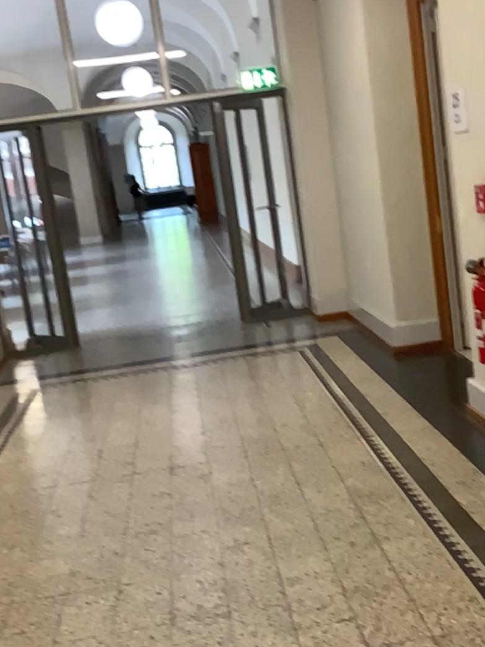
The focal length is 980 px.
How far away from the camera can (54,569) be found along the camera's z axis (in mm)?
3946

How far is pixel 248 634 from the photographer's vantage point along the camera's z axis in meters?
3.16

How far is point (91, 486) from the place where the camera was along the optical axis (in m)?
4.94

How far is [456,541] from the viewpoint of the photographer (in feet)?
12.1

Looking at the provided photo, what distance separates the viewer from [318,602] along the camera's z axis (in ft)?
10.9

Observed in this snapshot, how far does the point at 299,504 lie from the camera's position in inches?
170

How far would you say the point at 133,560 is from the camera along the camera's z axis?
12.9ft

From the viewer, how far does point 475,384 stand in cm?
493

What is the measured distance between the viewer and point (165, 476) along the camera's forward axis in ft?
16.2
